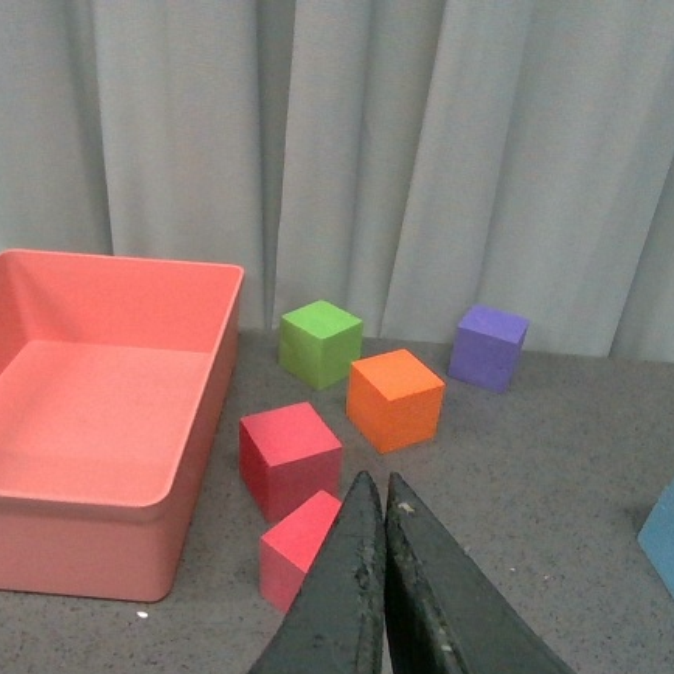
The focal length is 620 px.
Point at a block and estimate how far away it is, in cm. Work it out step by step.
Position in the image: (395, 395)
Opposite edges: (348, 414), (445, 383)
Span in pixels = √((445 - 348)² + (414 - 383)²) = 102 px
Real span ≈ 9.3 cm
Depth = focal length × real span / span in pixels = 620 × 9.3 / 102 = 56.5 cm
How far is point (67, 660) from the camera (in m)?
0.369
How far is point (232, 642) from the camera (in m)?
0.386
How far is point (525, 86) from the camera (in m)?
0.572
